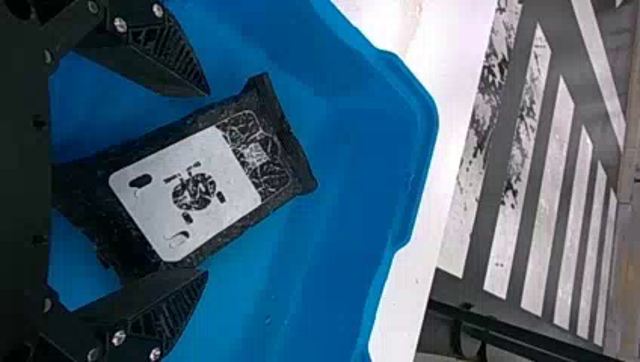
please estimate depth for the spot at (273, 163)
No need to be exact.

about 0.2 m

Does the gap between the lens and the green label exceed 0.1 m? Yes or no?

not in frame

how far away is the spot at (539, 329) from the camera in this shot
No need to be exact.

about 2.9 m

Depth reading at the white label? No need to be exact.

about 0.2 m

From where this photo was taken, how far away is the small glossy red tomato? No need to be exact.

not in this picture

